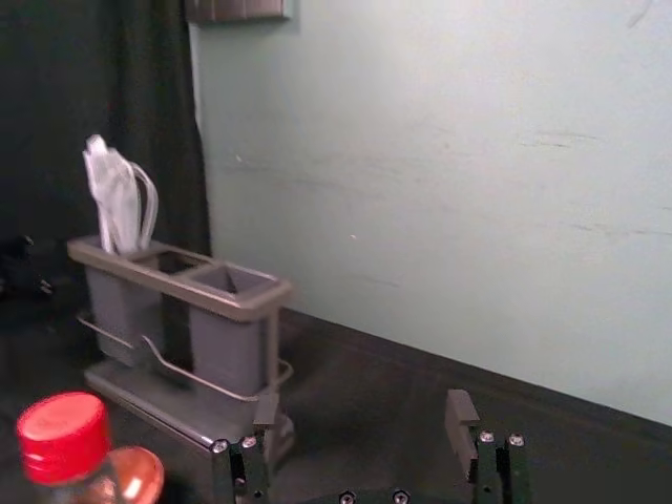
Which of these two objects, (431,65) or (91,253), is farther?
(431,65)

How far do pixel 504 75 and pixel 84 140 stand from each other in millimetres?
825

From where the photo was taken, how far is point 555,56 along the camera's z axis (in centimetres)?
62.3

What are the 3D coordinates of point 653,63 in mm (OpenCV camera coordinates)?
(442, -263, 569)

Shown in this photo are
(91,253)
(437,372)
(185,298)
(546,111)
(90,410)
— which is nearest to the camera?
(90,410)

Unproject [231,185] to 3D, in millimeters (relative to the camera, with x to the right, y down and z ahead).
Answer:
(-260, -170, 1038)

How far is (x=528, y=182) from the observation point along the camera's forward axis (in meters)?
0.693

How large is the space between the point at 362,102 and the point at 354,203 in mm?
202

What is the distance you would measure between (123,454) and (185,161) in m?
0.816

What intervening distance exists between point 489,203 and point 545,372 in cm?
33.9

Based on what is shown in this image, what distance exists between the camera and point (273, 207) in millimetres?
989

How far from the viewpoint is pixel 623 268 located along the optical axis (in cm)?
65.8

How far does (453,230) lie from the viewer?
784 mm

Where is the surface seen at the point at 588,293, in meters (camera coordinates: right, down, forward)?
(0.429, 0.068, 0.696)

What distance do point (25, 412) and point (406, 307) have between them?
66.8 centimetres

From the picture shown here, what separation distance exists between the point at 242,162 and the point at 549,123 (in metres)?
0.662

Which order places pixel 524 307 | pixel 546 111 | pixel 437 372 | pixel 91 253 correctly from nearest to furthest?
1. pixel 91 253
2. pixel 437 372
3. pixel 546 111
4. pixel 524 307

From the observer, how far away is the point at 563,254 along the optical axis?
69.8 centimetres

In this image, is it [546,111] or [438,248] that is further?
[438,248]

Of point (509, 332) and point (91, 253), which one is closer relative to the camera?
point (91, 253)

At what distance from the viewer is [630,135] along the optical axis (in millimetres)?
605

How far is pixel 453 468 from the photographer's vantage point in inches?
14.82

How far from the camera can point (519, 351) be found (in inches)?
31.07
